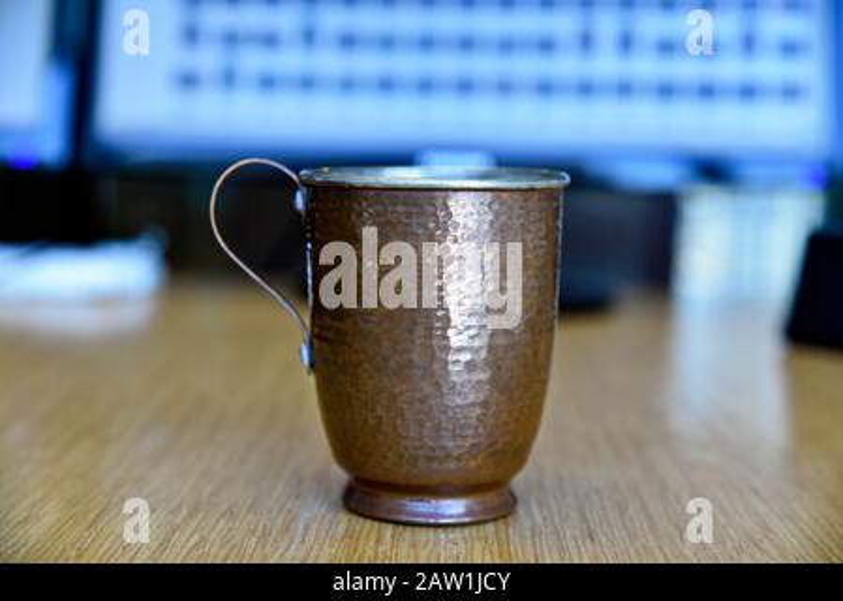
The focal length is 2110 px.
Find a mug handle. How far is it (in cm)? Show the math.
Location: (246, 269)
Endpoints: (241, 160), (308, 372)
Apparent size = sqrt((308 - 241)^2 + (372 - 160)^2) = 222 px
Actual size: about 6.8 cm
Depth = focal length * actual size / apparent size = 2110 * 6.8 / 222 = 64.6 cm
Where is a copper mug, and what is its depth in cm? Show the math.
Location: (436, 348)
Endpoints: (413, 168), (444, 521)
Apparent size = sqrt((444 - 413)^2 + (521 - 168)^2) = 354 px
Actual size: about 10.4 cm
Depth = focal length * actual size / apparent size = 2110 * 10.4 / 354 = 62.0 cm
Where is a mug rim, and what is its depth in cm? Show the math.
Location: (438, 177)
Endpoints: (301, 177), (569, 179)
Apparent size = sqrt((569 - 301)^2 + (179 - 177)^2) = 268 px
Actual size: about 7.8 cm
Depth = focal length * actual size / apparent size = 2110 * 7.8 / 268 = 61.4 cm
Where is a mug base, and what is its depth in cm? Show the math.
Location: (429, 504)
Endpoints: (344, 500), (513, 508)
Apparent size = sqrt((513 - 344)^2 + (508 - 500)^2) = 169 px
Actual size: about 5.0 cm
Depth = focal length * actual size / apparent size = 2110 * 5.0 / 169 = 62.4 cm
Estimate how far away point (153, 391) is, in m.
0.839
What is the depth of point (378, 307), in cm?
61.3
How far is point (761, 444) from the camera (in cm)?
75.7
